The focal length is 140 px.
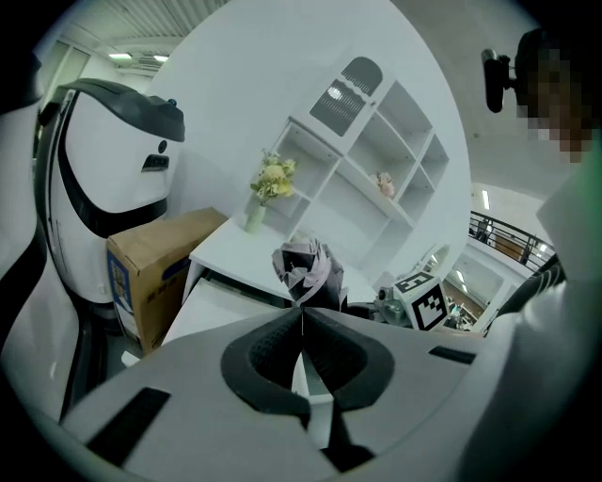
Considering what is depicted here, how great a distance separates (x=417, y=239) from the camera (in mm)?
1267

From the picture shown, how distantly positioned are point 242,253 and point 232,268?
9.1cm

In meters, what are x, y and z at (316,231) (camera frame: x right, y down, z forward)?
(0.103, -0.071, 1.017)

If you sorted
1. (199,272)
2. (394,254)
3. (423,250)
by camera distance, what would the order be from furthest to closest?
(423,250) → (394,254) → (199,272)

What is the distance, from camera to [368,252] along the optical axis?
3.843ft

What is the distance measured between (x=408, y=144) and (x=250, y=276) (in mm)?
1276

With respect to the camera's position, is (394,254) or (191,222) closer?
(191,222)

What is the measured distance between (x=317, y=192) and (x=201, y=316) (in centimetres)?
66.3

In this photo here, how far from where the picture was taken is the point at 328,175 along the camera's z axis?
0.644 metres

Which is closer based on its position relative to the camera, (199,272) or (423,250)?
(199,272)

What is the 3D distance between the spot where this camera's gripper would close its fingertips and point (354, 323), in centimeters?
4.0

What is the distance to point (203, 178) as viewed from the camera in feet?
2.451

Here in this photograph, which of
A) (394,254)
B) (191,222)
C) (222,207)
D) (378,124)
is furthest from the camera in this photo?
(394,254)

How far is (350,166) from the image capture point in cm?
66.6

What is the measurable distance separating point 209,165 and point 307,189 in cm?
63.8

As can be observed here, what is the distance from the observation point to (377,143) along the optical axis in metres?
0.786

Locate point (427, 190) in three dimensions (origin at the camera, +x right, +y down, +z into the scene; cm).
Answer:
(95.2, -38.3, 84.1)

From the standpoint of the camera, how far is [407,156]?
71.0 cm

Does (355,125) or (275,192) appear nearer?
(275,192)

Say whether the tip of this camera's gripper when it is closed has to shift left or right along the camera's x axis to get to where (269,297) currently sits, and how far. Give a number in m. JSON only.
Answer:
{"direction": "left", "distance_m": 0.137}

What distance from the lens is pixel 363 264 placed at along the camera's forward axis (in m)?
1.165

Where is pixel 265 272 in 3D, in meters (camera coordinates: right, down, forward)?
(-0.113, 0.098, 0.425)

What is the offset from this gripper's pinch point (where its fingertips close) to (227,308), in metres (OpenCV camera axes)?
(-0.239, 0.155, 0.275)

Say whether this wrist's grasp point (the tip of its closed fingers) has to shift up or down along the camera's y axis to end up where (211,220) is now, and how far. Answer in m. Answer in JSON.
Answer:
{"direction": "up", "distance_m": 0.158}

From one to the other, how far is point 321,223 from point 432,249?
1.510 meters

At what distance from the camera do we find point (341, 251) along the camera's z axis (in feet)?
3.695

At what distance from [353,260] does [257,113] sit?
4.205 feet
